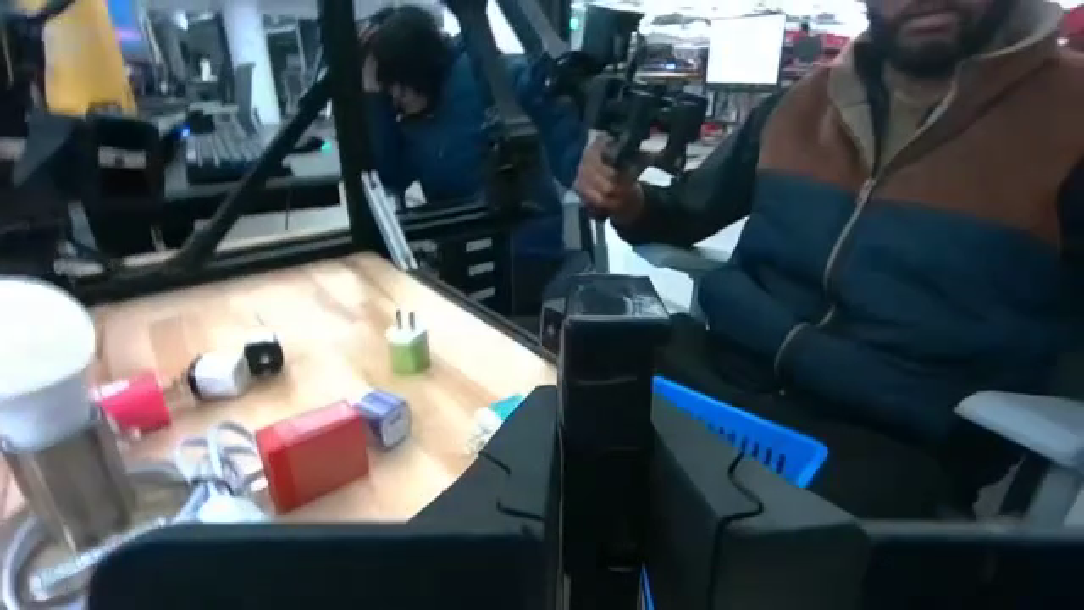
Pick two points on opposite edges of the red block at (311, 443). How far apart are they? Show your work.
Physical span: about 5.2 cm
Edge pixels: (302, 414), (328, 492)
Span in pixels = sqrt((328 - 302)^2 + (492 - 414)^2) = 82 px
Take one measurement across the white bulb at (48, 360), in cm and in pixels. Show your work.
Physical span: about 7.4 cm
Edge pixels: (48, 285), (48, 443)
Span in pixels = 443 - 285 = 158 px
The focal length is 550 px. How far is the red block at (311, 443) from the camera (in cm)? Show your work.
Depth = focal length * physical span / span in pixels = 550 * 5.2 / 82 = 34.9 cm
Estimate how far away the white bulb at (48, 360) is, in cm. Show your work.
Depth = focal length * physical span / span in pixels = 550 * 7.4 / 158 = 25.8 cm
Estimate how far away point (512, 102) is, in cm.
84.0
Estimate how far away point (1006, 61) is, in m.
0.510
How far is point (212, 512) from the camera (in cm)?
26.9
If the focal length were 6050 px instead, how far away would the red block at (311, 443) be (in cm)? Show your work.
Depth = focal length * physical span / span in pixels = 6050 * 5.2 / 82 = 383.7 cm
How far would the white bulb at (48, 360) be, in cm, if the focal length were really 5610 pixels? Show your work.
Depth = focal length * physical span / span in pixels = 5610 * 7.4 / 158 = 262.7 cm
